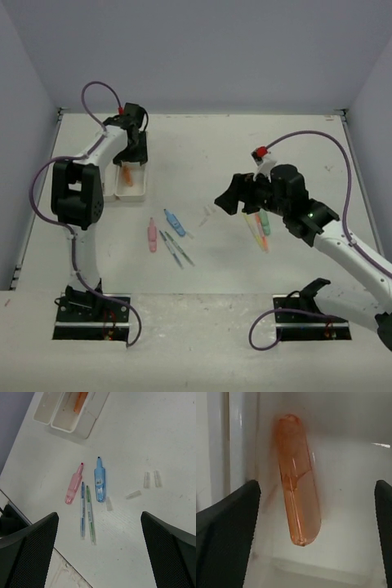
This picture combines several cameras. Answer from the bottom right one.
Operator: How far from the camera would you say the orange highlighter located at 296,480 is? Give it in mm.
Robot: Estimated at 181 millimetres.
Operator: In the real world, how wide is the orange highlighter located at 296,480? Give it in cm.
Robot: Something like 2.2 centimetres.
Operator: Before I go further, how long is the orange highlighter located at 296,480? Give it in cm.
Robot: I make the orange highlighter located at 296,480 about 8.3 centimetres.
